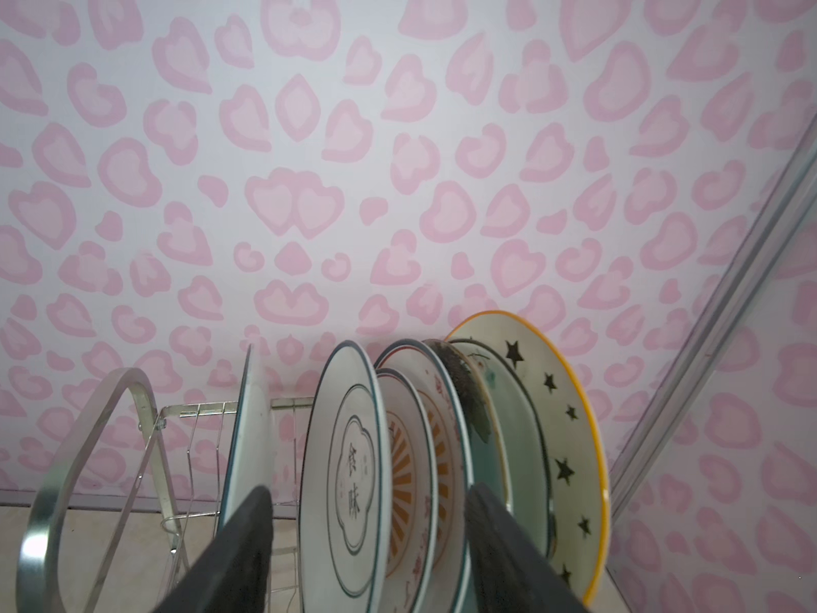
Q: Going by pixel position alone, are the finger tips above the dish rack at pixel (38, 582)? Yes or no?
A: yes
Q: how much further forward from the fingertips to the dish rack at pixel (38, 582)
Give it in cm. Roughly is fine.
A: about 3 cm
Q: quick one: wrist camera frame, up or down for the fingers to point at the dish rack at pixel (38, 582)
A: down
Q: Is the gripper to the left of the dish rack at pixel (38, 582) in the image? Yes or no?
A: no
